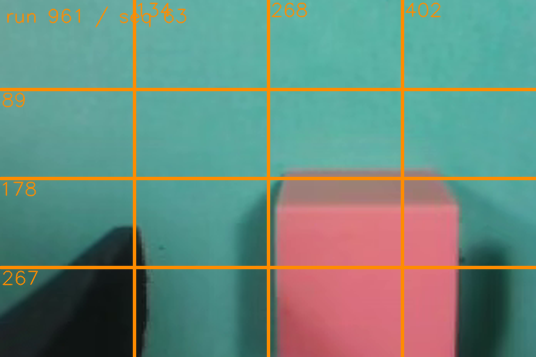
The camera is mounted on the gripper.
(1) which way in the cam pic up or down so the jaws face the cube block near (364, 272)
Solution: down
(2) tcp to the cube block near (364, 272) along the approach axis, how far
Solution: 0.5 inches
